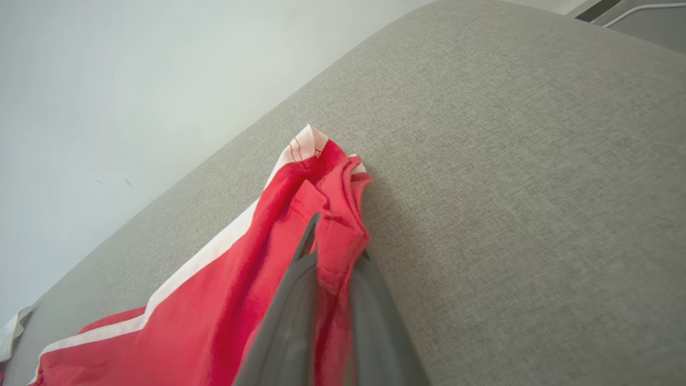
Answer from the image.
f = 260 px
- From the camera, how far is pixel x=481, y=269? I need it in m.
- Its depth is about 0.119m.
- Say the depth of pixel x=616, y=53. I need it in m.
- I'd say 0.135m.
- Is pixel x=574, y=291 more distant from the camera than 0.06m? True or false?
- True.
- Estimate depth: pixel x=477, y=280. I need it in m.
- Its depth is about 0.118m.
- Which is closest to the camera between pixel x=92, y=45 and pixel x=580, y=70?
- The nearer one is pixel x=580, y=70.
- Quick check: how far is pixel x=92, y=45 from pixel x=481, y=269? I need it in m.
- Close to 0.527m.
